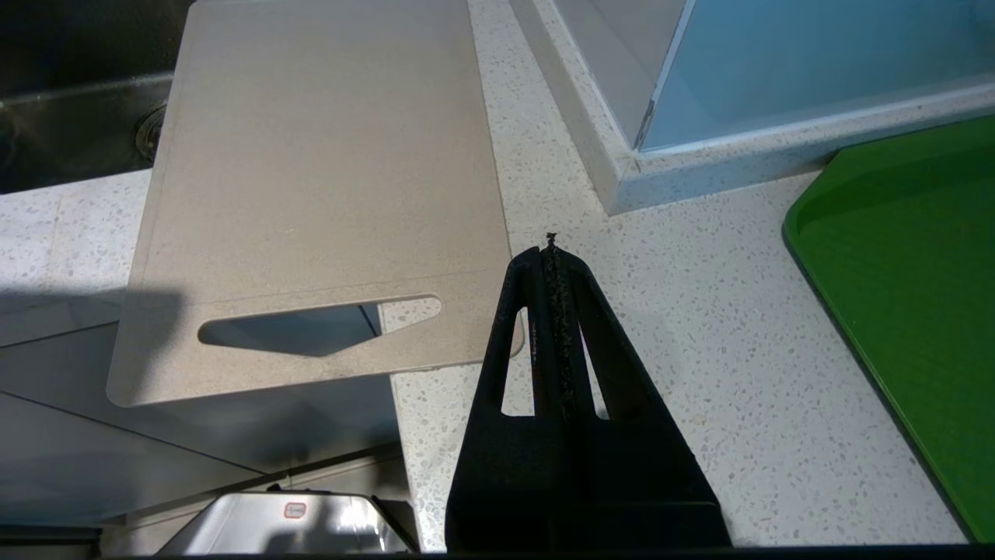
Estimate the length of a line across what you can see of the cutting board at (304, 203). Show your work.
Real span ≈ 25.1 cm
Edge pixels: (147, 203), (500, 203)
Span in pixels = 500 − 147 = 353 px
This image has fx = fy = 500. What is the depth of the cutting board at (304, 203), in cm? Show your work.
Depth = focal length × real span ÷ span in pixels = 500 × 25.1 ÷ 353 = 35.6 cm
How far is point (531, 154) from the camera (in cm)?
38.1
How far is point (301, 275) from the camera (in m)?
0.33
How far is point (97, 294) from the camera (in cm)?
32.3
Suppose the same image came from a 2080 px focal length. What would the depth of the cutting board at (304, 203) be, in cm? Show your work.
Depth = focal length × real span ÷ span in pixels = 2080 × 25.1 ÷ 353 = 147.9 cm
